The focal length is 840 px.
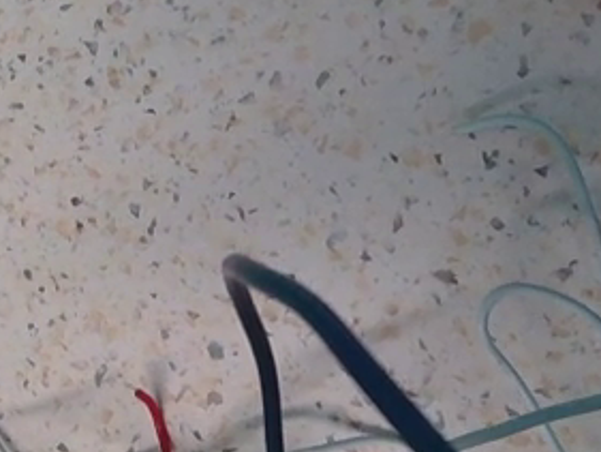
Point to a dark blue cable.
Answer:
[262, 365]

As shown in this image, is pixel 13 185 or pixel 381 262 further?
pixel 13 185

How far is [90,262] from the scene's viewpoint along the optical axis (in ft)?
0.588

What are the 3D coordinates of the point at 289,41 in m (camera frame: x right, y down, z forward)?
(-0.002, -0.035, 0.160)

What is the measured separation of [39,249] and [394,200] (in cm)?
8.0

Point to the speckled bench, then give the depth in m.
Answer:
(24, 43), 0.178 m

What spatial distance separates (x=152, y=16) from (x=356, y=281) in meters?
0.067

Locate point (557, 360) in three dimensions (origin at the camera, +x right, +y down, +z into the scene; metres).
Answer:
(0.046, 0.024, 0.151)

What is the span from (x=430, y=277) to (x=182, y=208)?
0.052 meters

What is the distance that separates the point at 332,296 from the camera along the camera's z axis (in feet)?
0.535

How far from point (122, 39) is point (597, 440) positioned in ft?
0.392

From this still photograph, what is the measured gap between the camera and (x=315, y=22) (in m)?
0.158

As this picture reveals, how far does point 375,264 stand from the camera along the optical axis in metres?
0.160

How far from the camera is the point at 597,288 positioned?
0.148 m

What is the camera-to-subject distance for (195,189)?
0.170 metres

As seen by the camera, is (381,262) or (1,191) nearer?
(381,262)

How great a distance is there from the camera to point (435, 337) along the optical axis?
15.7cm

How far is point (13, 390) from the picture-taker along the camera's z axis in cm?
18.9
